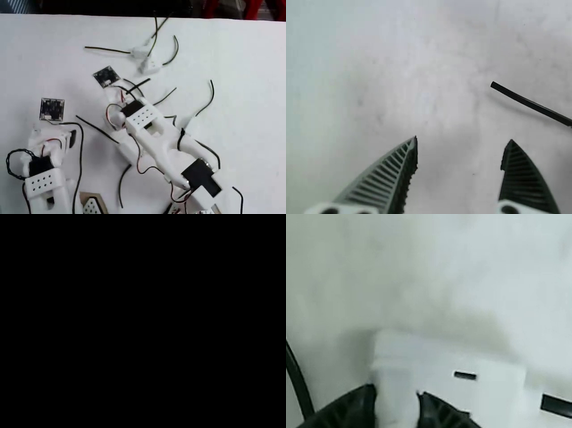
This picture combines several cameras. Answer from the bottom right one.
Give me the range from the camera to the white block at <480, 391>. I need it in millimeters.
about 152 mm
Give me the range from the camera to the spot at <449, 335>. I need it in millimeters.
about 162 mm
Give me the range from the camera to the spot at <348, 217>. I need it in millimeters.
about 163 mm
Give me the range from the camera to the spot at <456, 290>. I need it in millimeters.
about 162 mm
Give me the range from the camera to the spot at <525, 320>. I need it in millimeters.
about 161 mm
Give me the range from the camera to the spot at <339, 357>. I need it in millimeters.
about 163 mm
